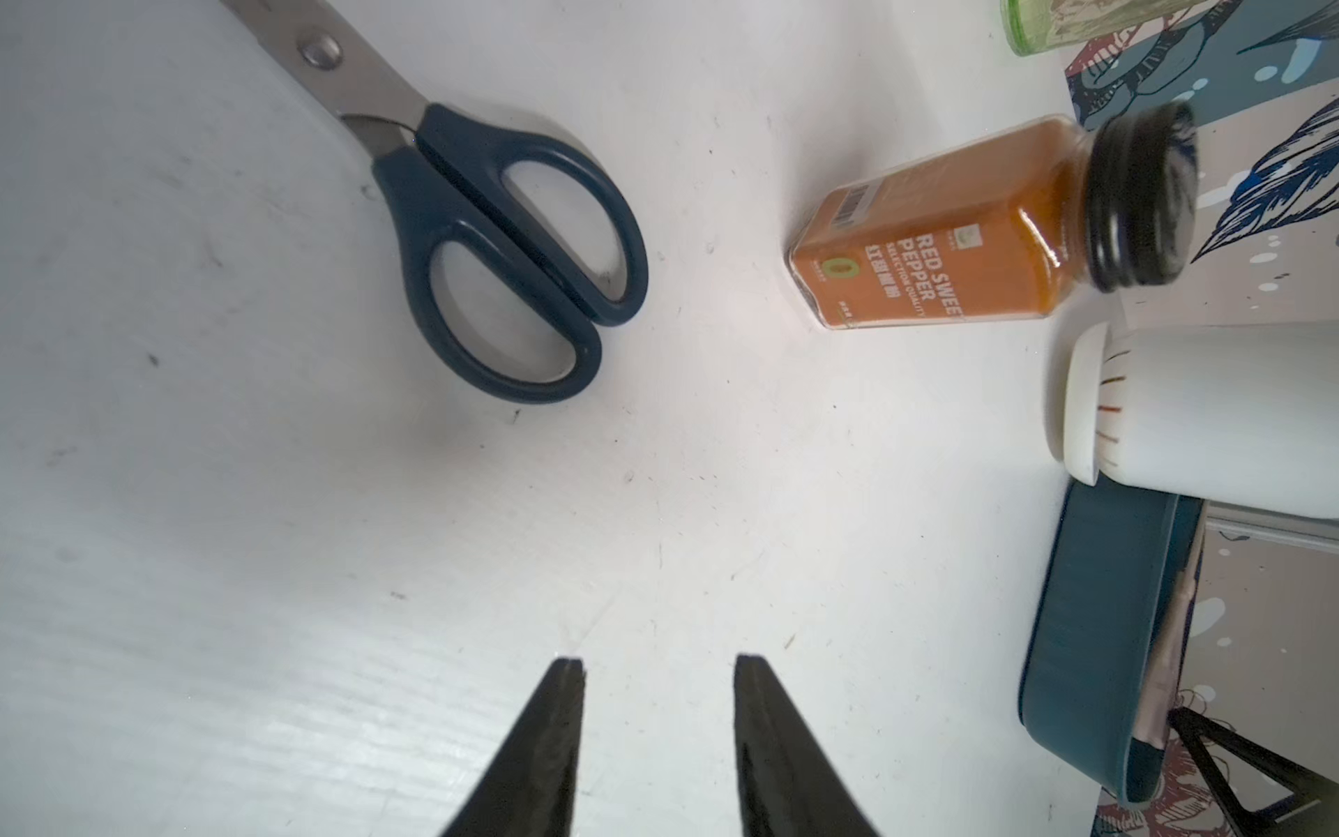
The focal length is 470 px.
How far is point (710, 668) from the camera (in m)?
0.186
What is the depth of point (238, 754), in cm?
10.6
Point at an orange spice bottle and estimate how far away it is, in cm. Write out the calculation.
Location: (969, 236)
Edges: (977, 141), (1024, 317)
Size in the image = √((1024 - 977)² + (317 - 141)²) = 182 px
True size ≈ 5.4 cm
Depth = focal length · true size / size in the image = 470 · 5.4 / 182 = 13.9 cm
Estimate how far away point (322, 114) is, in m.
0.106
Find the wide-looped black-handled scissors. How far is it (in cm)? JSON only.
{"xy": [439, 172], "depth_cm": 11.7}
